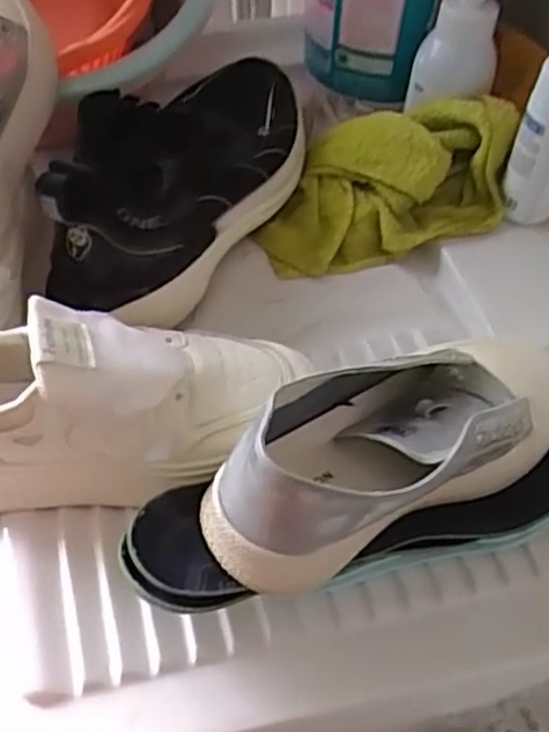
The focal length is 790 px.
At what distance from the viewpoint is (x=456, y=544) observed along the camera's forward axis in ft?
1.520

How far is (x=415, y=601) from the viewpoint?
474 mm

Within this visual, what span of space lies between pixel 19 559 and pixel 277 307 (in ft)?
0.900

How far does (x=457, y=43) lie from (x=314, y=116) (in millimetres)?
170

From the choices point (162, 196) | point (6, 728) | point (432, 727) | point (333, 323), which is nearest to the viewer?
point (6, 728)

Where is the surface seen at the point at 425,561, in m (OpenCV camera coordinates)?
(0.090, 0.117, 0.470)

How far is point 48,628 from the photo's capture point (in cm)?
44.8

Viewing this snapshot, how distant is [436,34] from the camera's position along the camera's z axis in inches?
26.24

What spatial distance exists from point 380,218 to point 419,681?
0.373 metres

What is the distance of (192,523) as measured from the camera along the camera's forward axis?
1.477ft

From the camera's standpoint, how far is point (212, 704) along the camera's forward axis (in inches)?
16.96

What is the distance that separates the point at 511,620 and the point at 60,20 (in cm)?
72.3

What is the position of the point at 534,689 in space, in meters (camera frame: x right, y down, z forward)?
(0.159, 0.199, 0.484)

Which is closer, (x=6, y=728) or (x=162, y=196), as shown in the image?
(x=6, y=728)

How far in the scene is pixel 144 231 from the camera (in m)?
0.534

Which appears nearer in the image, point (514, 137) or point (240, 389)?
point (240, 389)

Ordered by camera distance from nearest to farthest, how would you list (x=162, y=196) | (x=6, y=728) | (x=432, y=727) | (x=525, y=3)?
(x=6, y=728)
(x=432, y=727)
(x=162, y=196)
(x=525, y=3)

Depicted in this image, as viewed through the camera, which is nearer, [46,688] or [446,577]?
[46,688]

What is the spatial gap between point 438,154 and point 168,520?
38.6cm

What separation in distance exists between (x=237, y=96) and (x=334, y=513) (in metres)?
0.424

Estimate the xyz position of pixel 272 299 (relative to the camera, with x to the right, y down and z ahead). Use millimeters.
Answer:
(-2, -53, 629)

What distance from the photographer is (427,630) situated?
46.6cm

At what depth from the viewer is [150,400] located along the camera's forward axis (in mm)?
436
